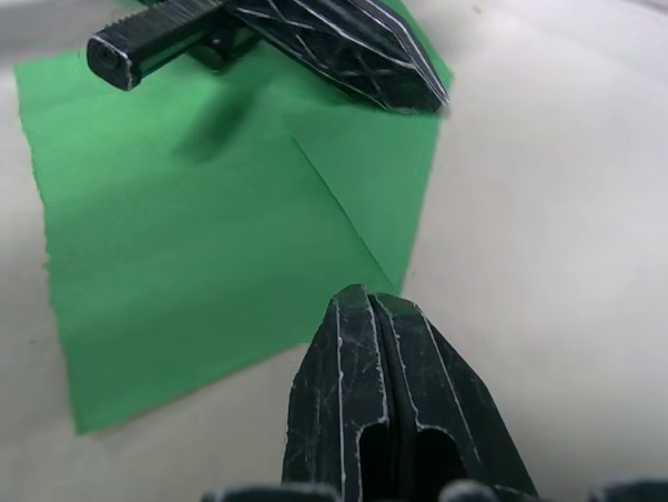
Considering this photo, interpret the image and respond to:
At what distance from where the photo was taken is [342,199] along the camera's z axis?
0.434ft

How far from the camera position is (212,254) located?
4.79 inches

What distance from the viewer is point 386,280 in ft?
0.39

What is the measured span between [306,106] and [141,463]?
4.70 inches

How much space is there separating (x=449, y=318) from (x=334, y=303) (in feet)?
0.13

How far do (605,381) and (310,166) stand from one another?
0.328 ft

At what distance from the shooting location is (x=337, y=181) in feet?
0.45

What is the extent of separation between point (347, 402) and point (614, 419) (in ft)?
0.22

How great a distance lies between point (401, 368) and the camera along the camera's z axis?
6.7cm

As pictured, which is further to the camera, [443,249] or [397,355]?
[443,249]

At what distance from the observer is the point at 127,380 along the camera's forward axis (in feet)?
0.33

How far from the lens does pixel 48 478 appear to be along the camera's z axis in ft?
0.29

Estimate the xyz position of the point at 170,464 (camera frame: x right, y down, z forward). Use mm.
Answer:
(-34, 44, 90)

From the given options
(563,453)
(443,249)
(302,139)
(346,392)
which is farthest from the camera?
(302,139)

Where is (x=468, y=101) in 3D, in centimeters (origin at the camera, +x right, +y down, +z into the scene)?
(4.7, -5.2, 14.9)

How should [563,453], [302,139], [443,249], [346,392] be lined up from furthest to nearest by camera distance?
[302,139]
[443,249]
[563,453]
[346,392]

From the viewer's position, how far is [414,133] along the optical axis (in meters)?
0.14

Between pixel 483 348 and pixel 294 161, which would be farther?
pixel 294 161

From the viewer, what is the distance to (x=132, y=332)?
0.354 ft

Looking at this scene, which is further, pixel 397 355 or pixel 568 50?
pixel 568 50

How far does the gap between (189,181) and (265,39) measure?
0.06 m

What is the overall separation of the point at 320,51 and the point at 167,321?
0.10 m

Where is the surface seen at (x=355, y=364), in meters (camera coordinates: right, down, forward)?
(0.003, 0.017, 0.067)
